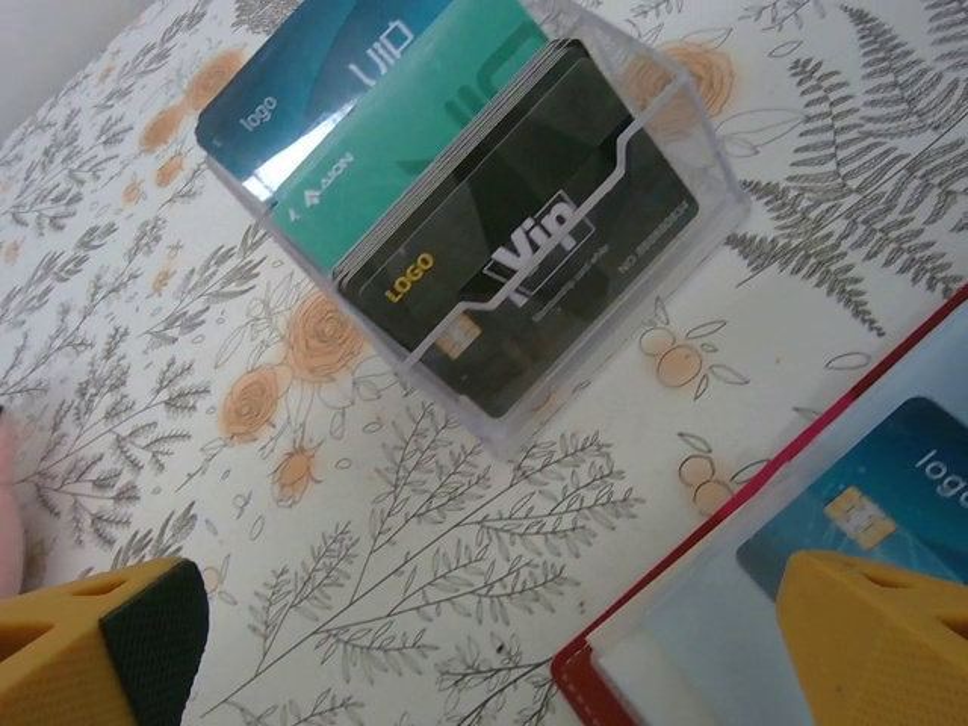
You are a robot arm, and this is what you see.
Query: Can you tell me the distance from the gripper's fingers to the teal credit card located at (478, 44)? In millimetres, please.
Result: 144
